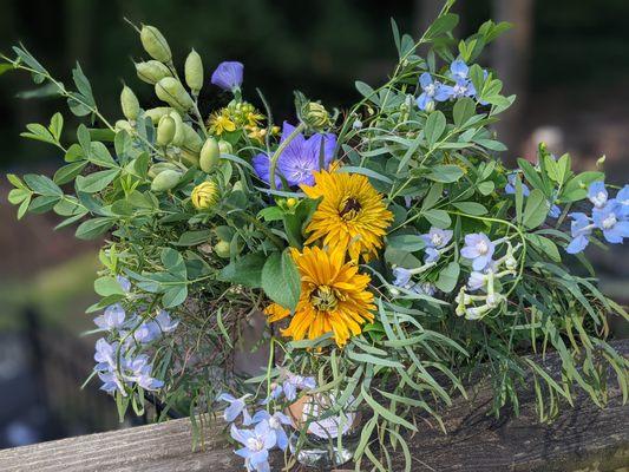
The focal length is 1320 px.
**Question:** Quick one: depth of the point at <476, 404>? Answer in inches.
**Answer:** About 47.2 inches.

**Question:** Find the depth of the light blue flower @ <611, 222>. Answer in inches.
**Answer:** About 41.3 inches.

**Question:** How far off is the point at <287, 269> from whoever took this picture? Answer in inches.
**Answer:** About 41.0 inches.

